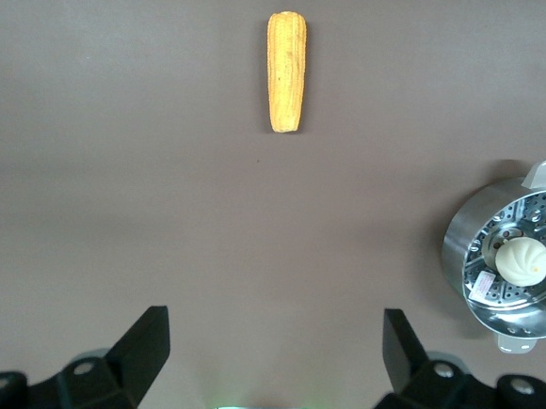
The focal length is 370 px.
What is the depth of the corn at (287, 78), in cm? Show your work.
True size: about 15.3 cm
Opposite edges: (287, 11), (287, 131)
Size in pixels = 131 - 11 = 120 px
Depth = focal length * true size / size in pixels = 370 * 15.3 / 120 = 47.2 cm
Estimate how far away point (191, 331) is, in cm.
62.3
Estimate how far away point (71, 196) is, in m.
0.556
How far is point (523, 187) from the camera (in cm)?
52.0
